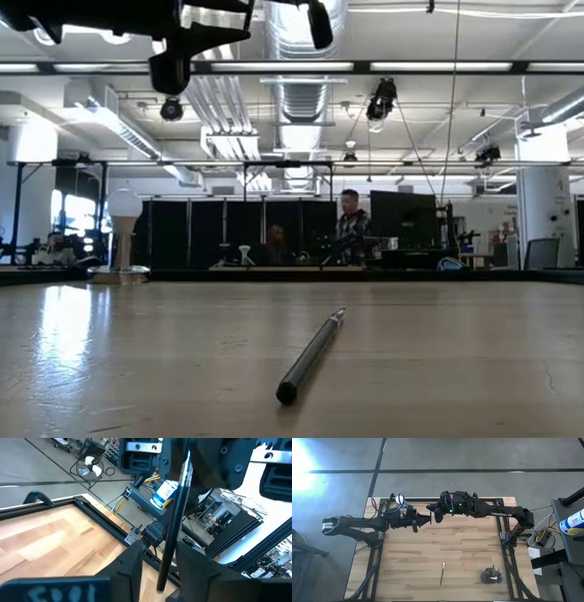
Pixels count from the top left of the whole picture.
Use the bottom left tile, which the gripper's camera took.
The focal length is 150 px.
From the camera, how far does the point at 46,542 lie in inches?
16.28

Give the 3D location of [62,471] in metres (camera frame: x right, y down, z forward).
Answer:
(-1.610, -0.946, 2.773)

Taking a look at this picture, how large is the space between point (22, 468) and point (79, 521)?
2229 millimetres

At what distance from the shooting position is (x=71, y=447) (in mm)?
3679

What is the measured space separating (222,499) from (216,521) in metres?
0.679

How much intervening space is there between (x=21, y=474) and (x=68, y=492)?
0.606 metres

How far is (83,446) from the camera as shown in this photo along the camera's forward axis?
12.217 ft

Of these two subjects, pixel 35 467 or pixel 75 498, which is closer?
pixel 75 498

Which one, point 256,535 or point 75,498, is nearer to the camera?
point 75,498

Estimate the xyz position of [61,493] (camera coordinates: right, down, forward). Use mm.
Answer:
(-1300, -424, 2218)

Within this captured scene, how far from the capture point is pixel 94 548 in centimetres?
52.0

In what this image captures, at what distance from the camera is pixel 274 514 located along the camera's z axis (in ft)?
11.241

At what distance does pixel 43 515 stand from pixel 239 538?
4068mm

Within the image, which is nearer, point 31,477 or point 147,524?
point 31,477

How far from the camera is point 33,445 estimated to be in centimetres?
281.8

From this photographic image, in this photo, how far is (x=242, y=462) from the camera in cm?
11.2

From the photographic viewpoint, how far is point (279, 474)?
124 mm
